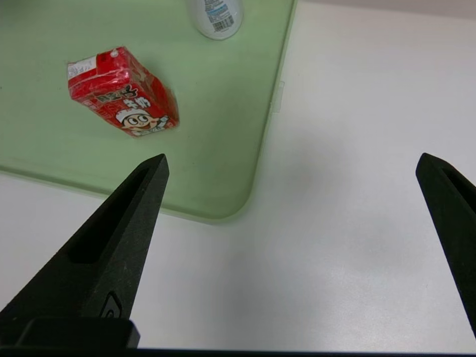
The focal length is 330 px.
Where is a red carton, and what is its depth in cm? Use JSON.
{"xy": [114, 86], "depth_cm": 22.8}
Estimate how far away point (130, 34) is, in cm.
33.1
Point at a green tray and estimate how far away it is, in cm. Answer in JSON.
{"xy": [16, 130], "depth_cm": 33.1}
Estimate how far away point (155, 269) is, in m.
0.292
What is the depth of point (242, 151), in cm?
29.8
